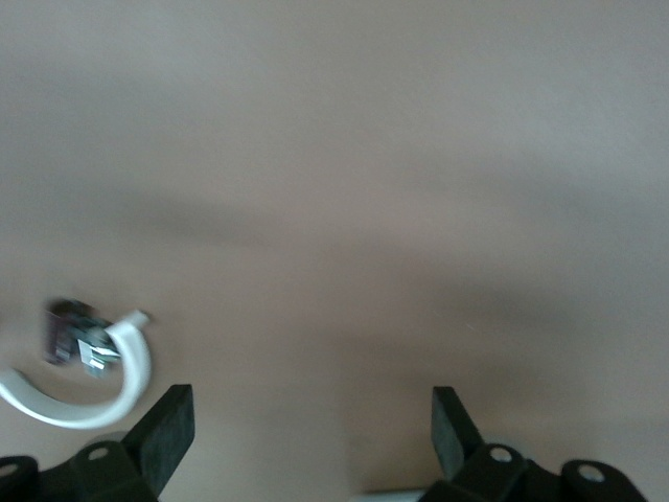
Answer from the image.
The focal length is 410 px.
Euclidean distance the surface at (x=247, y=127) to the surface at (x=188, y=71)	0.062 m
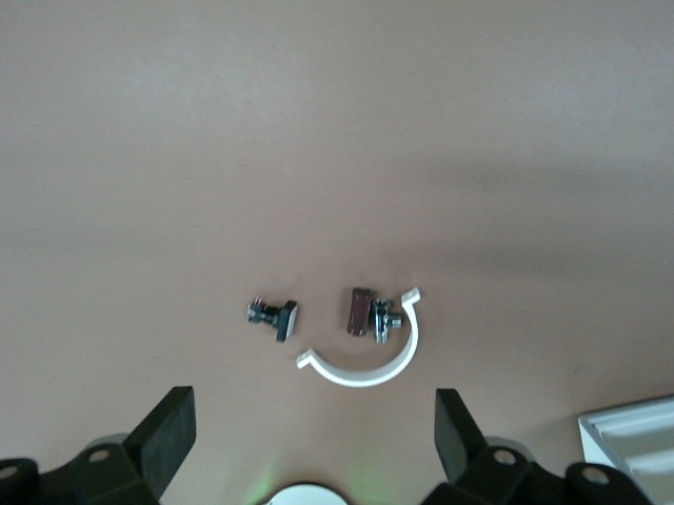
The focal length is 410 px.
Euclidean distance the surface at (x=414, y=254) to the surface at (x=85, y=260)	0.450 m
